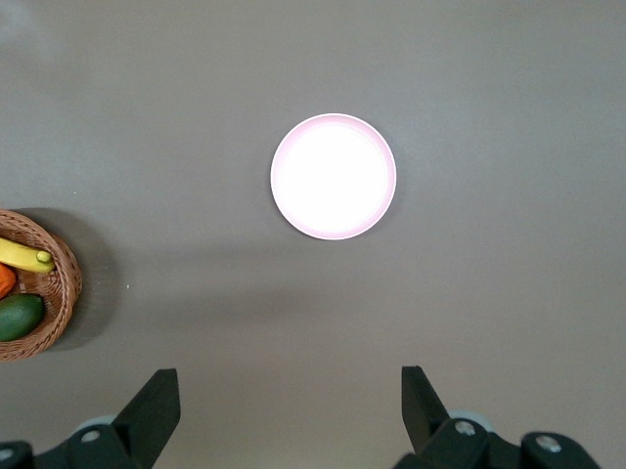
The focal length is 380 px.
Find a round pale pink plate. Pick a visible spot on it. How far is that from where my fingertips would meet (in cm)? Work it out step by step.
Where the fingertips would meet: at (290, 373), depth ≈ 16.4 cm
Round pale pink plate: at (333, 176), depth ≈ 60.0 cm
Ahead = object depth - fingertip depth = 60.0 - 16.4 = 43.6 cm
Right of the fingertips ≈ 3.9 cm
Down from the fingertips ≈ -15.4 cm
Straight-line distance = sqrt(ahead^2 + right^2 + down^2) = sqrt(43.6^2 + 3.9^2 + (-15.4)^2) = 46.4 cm
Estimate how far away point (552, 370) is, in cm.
63.8
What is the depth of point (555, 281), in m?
0.620
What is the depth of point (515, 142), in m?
0.595
